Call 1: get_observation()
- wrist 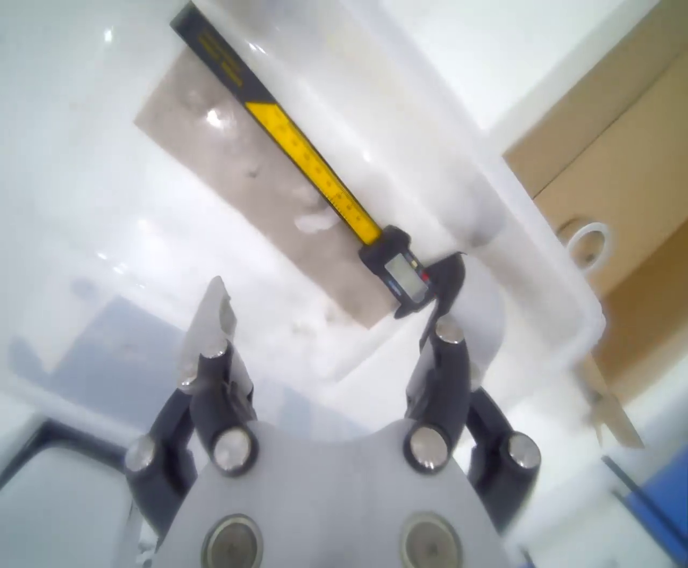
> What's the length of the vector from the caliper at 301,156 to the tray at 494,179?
Approx. 10.8cm.
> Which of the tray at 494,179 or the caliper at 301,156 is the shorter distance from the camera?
The tray.
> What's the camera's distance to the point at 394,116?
Approx. 15.8cm.
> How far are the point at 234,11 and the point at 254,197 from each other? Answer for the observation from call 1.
Approx. 9.7cm.
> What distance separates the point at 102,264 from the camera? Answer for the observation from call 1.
Approx. 17.4cm.
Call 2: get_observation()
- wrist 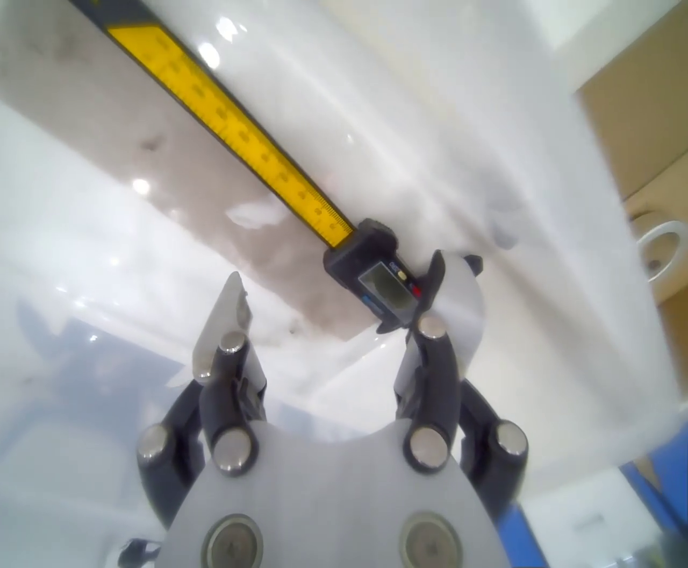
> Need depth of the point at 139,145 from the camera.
Approx. 10.1cm.
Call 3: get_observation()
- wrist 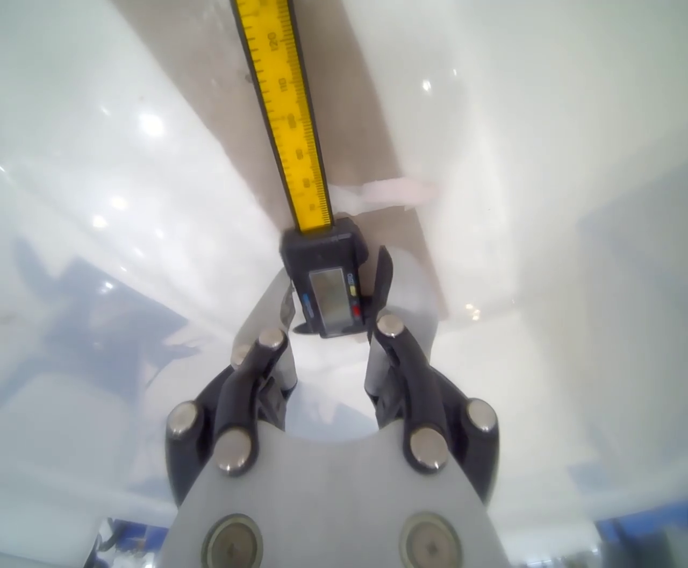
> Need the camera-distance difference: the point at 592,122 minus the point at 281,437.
Approx. 2.5cm.
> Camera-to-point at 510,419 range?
Approx. 27.4cm.
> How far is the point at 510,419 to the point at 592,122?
Approx. 30.0cm.
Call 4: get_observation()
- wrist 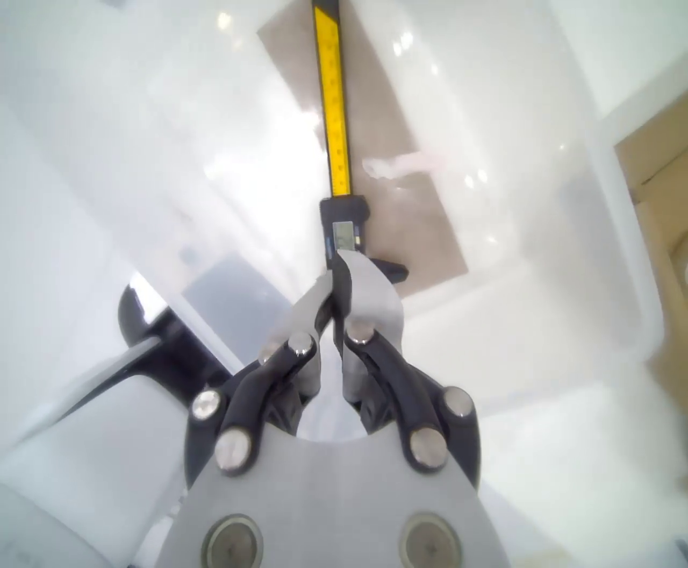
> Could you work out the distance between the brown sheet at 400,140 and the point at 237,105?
Approx. 11.8cm.
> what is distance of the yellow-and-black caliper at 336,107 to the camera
Approx. 16.4cm.
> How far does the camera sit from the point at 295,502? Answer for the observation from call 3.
Approx. 4.9cm.
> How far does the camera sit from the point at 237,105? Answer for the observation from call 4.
Approx. 18.1cm.
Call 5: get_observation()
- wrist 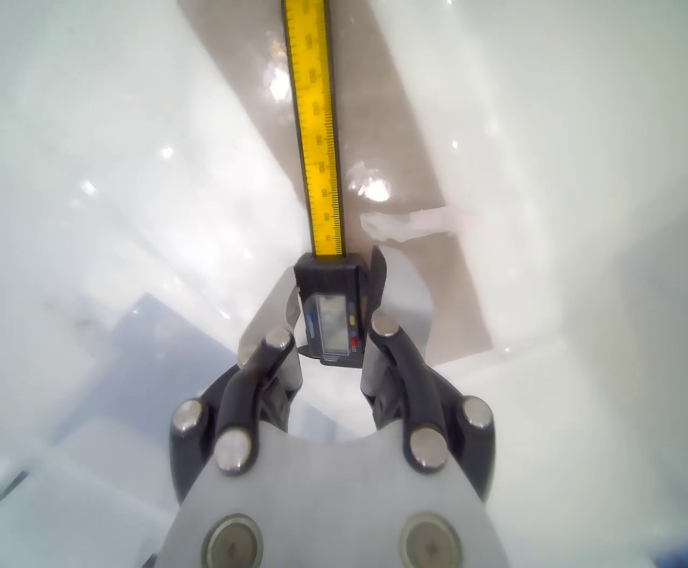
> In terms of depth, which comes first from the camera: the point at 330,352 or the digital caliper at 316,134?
The digital caliper at 316,134.
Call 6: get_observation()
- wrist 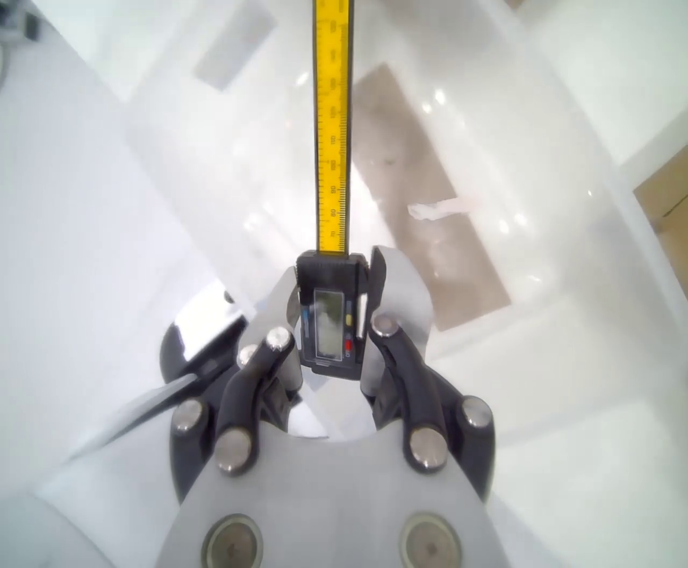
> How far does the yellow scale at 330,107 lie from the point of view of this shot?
Approx. 10.1cm.
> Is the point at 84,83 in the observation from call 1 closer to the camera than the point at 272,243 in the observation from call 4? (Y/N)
Y.
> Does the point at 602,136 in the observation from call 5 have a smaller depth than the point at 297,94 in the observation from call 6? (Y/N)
Y.
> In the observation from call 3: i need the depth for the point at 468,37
Approx. 7.3cm.
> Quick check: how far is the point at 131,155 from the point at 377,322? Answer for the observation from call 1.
Approx. 20.6cm.
